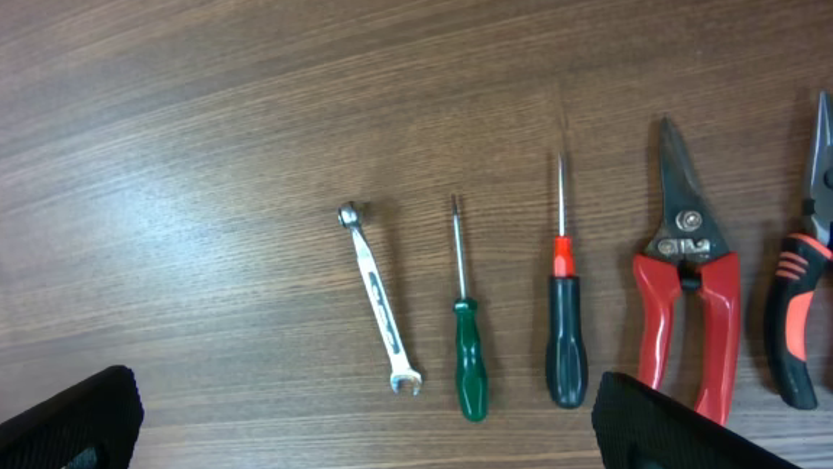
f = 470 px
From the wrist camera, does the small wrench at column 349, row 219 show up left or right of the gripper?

left

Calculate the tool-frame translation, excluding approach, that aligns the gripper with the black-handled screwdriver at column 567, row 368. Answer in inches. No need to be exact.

4 right and 5 down

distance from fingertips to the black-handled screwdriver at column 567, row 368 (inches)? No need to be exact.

8

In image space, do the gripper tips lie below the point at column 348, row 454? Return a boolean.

False

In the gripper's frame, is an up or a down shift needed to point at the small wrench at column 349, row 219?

down

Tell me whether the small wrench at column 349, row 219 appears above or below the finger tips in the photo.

Above

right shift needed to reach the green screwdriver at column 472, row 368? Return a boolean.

True

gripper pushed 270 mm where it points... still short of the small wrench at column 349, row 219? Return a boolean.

False

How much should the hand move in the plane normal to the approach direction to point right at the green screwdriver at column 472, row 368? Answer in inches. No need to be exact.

2 right and 5 down

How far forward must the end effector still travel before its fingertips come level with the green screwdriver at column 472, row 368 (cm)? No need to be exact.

15

